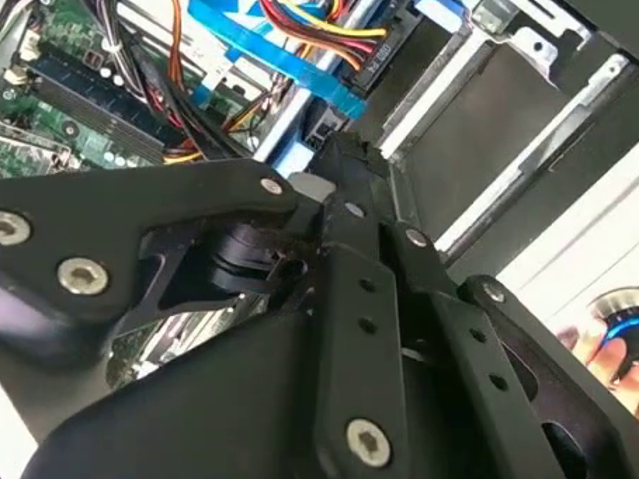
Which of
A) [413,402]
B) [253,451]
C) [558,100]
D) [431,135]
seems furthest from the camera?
[431,135]

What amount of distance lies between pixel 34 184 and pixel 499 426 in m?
0.07

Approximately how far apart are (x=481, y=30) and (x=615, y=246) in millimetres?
304

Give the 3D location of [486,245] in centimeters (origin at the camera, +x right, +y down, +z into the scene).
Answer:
(6.6, 0.2, 22.0)

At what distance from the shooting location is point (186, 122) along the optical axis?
0.29 meters

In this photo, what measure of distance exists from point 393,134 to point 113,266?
15.9cm

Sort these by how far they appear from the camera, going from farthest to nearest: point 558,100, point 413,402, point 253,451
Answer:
point 558,100 → point 413,402 → point 253,451

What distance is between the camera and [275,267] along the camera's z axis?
0.373 ft

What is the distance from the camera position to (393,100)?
212 millimetres

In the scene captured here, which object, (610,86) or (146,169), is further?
(610,86)

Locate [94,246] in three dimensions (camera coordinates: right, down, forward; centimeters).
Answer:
(-3.0, 0.1, 7.5)

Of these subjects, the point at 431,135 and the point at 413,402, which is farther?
the point at 431,135

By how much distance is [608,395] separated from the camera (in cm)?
10.1

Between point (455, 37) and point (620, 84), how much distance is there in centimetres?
5.8

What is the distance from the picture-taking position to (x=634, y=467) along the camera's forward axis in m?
0.09

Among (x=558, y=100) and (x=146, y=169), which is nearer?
(x=146, y=169)

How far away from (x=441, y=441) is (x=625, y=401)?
0.41 metres

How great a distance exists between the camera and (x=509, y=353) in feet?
0.37

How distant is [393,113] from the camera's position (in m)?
0.21

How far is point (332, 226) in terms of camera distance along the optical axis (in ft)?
0.38

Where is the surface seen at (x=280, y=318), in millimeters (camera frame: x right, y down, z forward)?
(-6, 12, 86)

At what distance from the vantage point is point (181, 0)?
1.097 ft

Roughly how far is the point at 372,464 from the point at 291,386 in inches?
0.66
